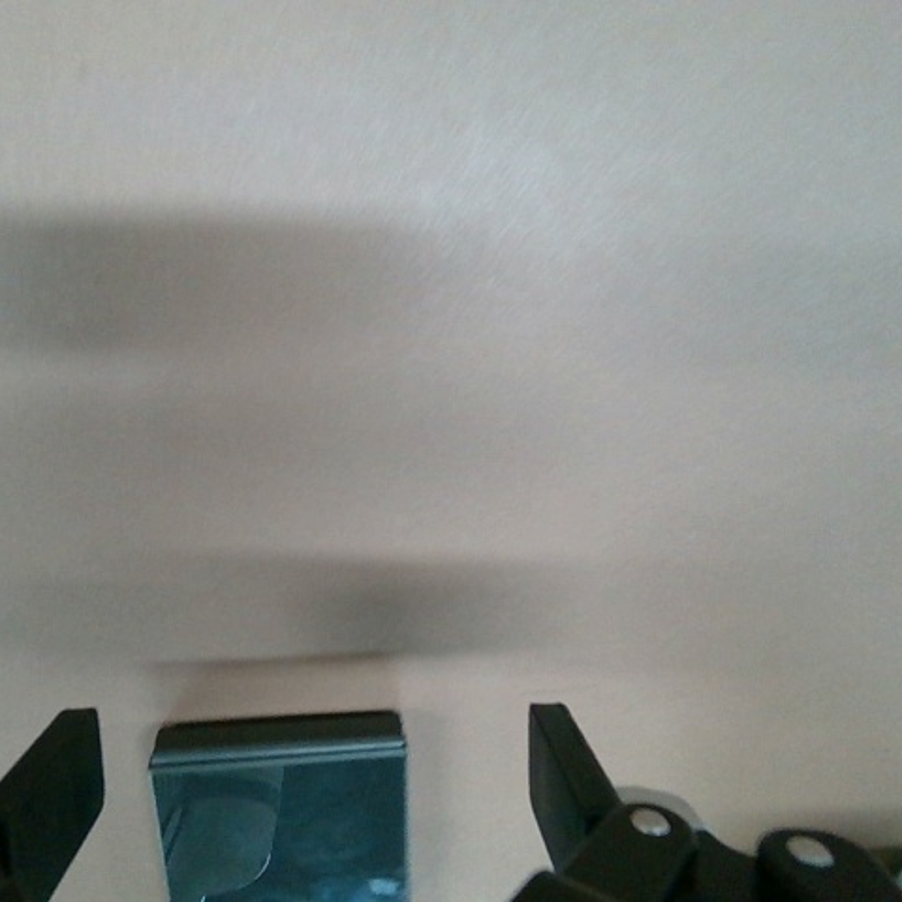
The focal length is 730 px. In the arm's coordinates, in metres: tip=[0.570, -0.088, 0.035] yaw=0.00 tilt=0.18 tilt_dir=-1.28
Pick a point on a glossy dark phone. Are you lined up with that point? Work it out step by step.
Glossy dark phone: at (279, 808)
Going straight down, the gripper lands at: (315, 628)
Error right in the image ≈ -0.012 m
Error up in the image ≈ -0.051 m
Image right, in the arm's axes = (cos(yaw), sin(yaw)) = (cos(0.00), sin(0.00)) = (1.000, 0.000)
Image up, in the arm's axes = (-sin(yaw), cos(yaw)) = (0.000, 1.000)
Move = error right · image right + error up · image up = -0.012 · (1.000, 0.000) + (-0.051) · (0.000, 1.000) = (-0.012, -0.051) m
Goal = tip + move = (0.570, -0.088) + (-0.012, -0.051) = (0.558, -0.139) m
Distance to move = √((-0.012)² + (-0.051)²) = 0.052 m
Lined up (within 0.02 m)? 0.052 ≥ 0.02, so no
